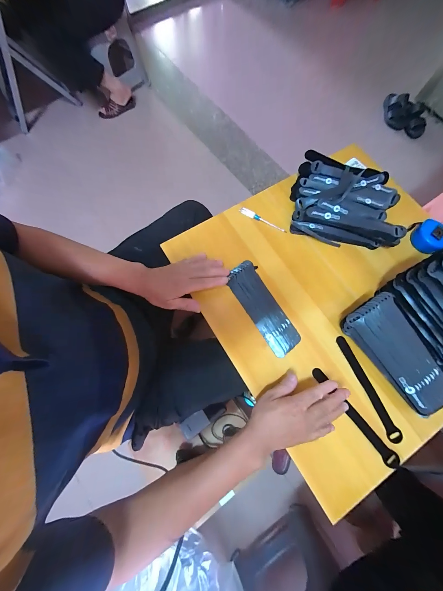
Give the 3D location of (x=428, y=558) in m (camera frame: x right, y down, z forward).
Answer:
(0.403, 0.511, 0.418)

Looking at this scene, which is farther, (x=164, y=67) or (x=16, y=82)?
(x=164, y=67)

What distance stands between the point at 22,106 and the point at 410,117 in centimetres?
213.7

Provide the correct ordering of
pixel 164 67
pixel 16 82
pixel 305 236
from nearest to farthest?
pixel 305 236 → pixel 16 82 → pixel 164 67

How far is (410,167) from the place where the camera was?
1.253 metres

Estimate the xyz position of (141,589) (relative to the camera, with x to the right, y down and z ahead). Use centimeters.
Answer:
(-17.3, 63.8, 46.7)

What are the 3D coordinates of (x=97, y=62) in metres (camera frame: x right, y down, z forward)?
(-0.639, -1.195, 1.102)

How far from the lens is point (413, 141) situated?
1255mm

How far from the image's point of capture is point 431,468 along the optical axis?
1.939ft

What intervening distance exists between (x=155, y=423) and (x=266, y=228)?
1.609ft

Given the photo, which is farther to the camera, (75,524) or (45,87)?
(45,87)

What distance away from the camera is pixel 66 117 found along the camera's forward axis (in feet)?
4.039

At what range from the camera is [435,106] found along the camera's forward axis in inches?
49.07

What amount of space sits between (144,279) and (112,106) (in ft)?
4.684

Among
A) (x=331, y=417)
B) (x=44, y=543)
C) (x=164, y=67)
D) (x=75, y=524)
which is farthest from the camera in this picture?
(x=164, y=67)

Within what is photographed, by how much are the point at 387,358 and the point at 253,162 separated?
3.734 ft

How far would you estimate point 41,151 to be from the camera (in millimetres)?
1134

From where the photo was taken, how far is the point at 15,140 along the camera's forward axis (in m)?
1.137

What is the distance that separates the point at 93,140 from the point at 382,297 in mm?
1639

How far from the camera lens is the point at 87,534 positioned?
254mm

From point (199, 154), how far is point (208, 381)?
1.357 m

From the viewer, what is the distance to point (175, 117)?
1.304 m

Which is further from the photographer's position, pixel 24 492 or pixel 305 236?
pixel 305 236
